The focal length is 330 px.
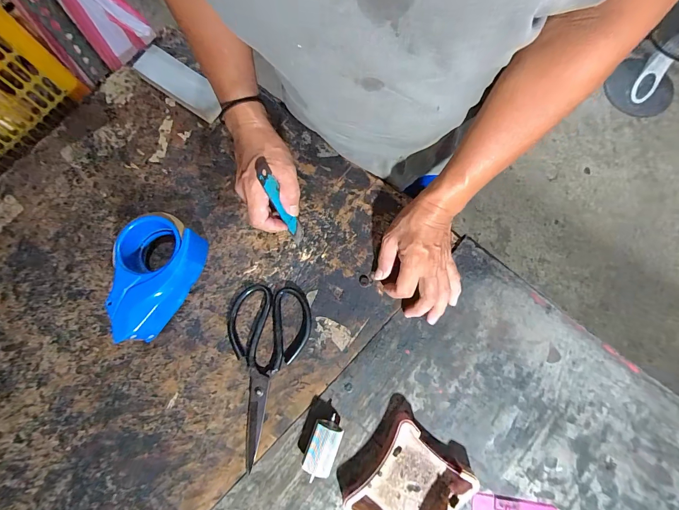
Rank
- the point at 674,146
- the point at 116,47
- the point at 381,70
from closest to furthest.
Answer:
1. the point at 381,70
2. the point at 116,47
3. the point at 674,146

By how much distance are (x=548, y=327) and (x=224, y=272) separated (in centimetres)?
43.7

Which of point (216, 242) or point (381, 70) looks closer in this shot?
point (381, 70)

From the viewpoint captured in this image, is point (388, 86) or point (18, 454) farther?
point (18, 454)

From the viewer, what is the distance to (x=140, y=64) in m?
0.519

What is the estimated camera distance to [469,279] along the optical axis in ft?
1.454

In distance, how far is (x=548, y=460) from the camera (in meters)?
0.391

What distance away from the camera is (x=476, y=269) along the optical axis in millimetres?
445

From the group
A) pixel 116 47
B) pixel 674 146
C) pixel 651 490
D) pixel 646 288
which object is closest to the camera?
pixel 651 490

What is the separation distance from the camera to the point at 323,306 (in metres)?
0.447

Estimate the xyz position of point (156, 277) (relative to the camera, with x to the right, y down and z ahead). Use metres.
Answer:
(-0.224, 0.027, 0.405)

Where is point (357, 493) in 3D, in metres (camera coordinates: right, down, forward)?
(0.019, 0.262, 0.364)

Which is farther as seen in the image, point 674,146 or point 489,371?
point 674,146

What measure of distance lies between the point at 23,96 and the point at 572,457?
984mm

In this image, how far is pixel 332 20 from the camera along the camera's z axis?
0.732 feet

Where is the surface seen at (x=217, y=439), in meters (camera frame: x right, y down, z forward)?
(-0.151, 0.228, 0.409)

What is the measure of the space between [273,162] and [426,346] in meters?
0.296

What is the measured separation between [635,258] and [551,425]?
1.192 m

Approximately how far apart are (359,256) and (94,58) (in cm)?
52.8

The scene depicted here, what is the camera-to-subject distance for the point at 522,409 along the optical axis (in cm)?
40.6

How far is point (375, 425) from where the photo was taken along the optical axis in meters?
0.405

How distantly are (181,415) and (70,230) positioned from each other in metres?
0.310

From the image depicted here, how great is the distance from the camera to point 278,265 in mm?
462
